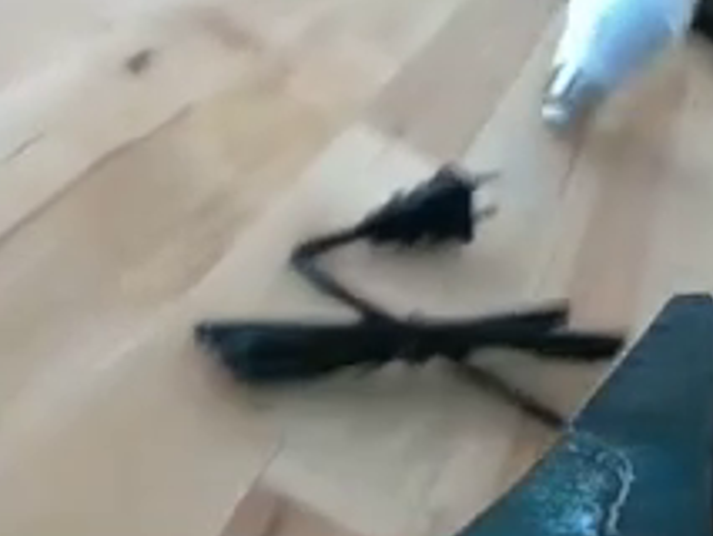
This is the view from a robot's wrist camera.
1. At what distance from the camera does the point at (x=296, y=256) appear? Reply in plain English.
0.372 metres or so.
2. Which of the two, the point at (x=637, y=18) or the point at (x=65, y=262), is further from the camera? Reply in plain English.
The more distant is the point at (x=637, y=18).
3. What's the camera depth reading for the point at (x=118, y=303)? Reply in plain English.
The camera is 0.331 metres from the point at (x=118, y=303).
